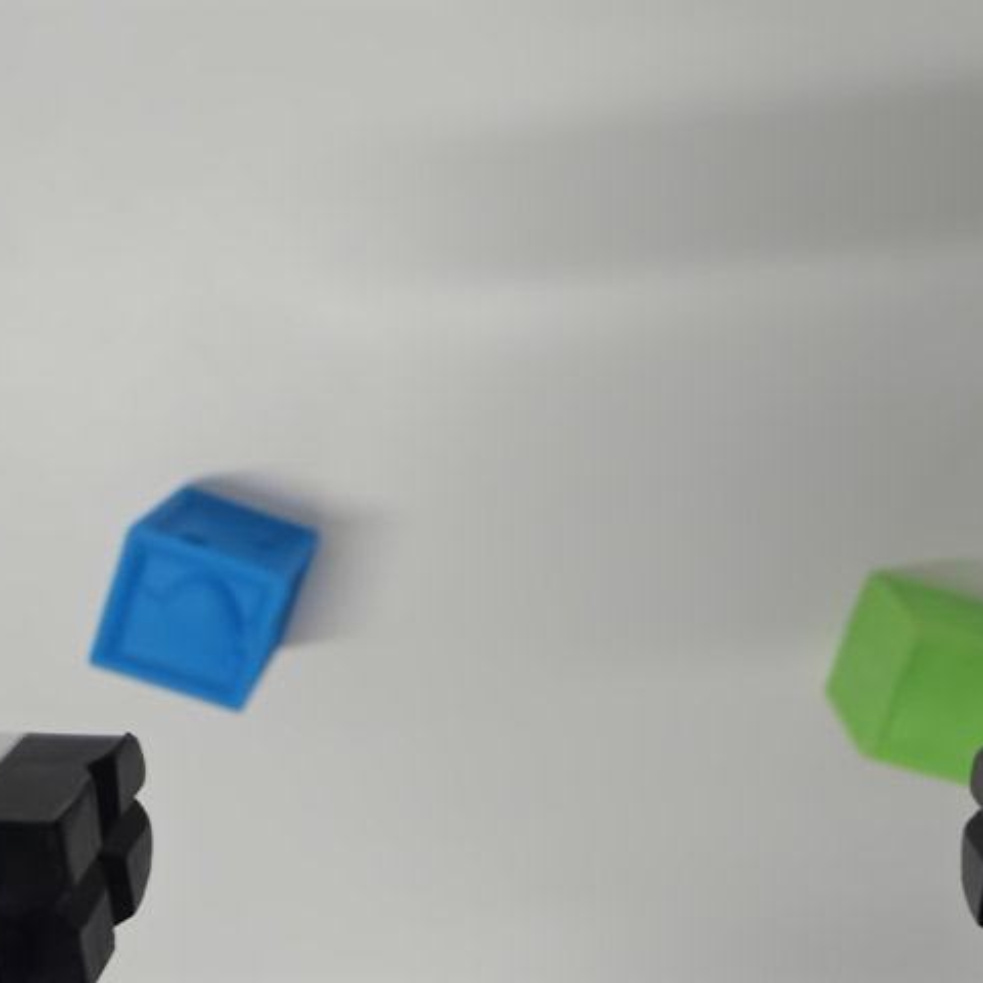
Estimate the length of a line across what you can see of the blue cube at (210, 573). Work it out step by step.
Real size ≈ 6.9 cm
Opposite edges: (172, 688), (234, 503)
Size in pixels = √((234 − 172)² + (688 − 503)²) = 195 px
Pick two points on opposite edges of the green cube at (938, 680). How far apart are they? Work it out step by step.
Real size ≈ 7.1 cm
Opposite edges: (907, 767), (968, 598)
Size in pixels = √((968 − 907)² + (767 − 598)²) = 180 px
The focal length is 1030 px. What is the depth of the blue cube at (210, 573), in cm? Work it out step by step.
Depth = focal length × real size ÷ size in pixels = 1030 × 6.9 ÷ 195 = 36.4 cm
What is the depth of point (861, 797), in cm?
43.8
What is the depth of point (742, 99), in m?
0.362
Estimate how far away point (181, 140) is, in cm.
35.9
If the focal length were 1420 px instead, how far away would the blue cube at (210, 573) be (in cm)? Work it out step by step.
Depth = focal length × real size ÷ size in pixels = 1420 × 6.9 ÷ 195 = 50.2 cm
